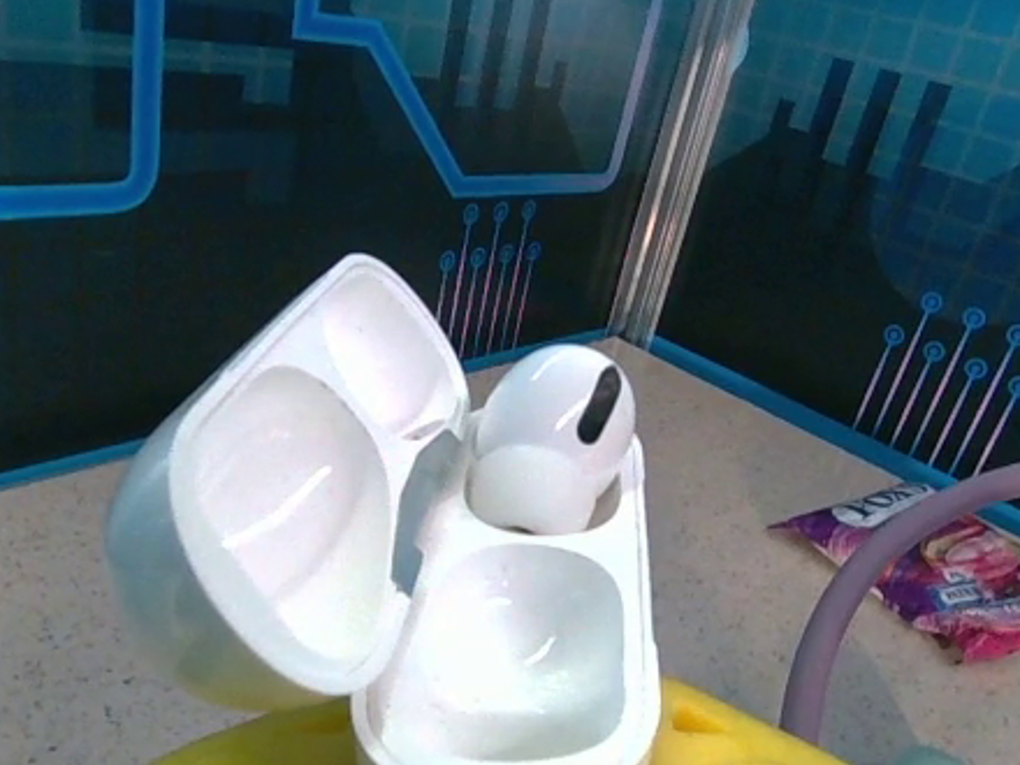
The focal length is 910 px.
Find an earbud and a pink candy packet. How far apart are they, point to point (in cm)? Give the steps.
Earbud: at (552, 441), depth ≈ 8.6 cm
Pink candy packet: at (965, 587), depth ≈ 54.5 cm
Offset across the image ≈ 30.1 cm
Depth offset = 54.5 − 8.6 = 45.9 cm
Straight-line distance = √(offset across the image² + depth offset²) = √(30.1² + 45.9²) = 54.9 cm
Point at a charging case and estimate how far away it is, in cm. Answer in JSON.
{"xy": [300, 557], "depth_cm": 6.1}
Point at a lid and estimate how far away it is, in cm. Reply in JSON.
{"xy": [295, 448], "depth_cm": 6.8}
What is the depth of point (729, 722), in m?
0.08
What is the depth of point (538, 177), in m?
0.79
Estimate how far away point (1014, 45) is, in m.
0.70
